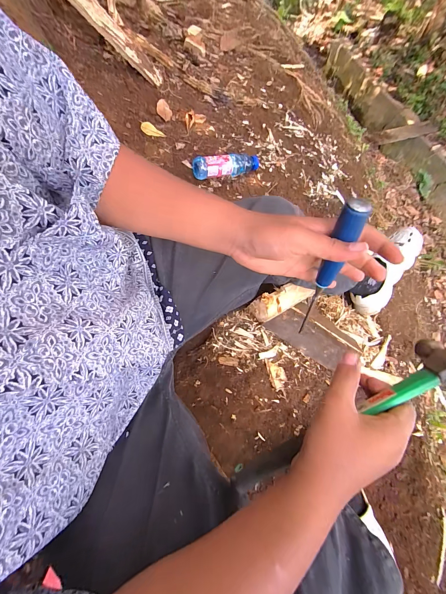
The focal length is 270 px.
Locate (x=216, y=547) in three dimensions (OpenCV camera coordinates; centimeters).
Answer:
(-0.5, 19.9, 21.4)

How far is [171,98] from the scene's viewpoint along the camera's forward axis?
100.9 cm

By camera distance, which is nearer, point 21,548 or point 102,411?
point 21,548

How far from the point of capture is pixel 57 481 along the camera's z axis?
23.2cm

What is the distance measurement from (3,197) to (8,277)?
0.187 ft

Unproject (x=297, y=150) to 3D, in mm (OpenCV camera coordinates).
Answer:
(297, -580, 1066)

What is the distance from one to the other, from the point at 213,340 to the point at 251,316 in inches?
4.88

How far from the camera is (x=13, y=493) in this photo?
0.195 m

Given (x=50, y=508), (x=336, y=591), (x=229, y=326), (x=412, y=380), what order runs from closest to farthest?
(x=50, y=508)
(x=412, y=380)
(x=336, y=591)
(x=229, y=326)

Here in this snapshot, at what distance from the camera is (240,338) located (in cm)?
67.6

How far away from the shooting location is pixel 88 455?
0.871ft

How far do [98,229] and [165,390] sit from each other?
263mm

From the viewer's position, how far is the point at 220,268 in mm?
493

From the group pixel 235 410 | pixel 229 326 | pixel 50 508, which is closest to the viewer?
pixel 50 508

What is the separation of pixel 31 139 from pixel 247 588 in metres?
0.360

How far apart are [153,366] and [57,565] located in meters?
0.185

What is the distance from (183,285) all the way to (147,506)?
0.975 ft

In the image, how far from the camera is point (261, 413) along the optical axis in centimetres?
62.5

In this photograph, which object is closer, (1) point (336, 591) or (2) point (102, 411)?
(2) point (102, 411)

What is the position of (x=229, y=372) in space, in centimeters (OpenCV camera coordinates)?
(1.5, 18.0, 63.9)

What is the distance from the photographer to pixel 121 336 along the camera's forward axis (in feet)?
0.892

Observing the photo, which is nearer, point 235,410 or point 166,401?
point 166,401

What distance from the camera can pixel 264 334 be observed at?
0.698m
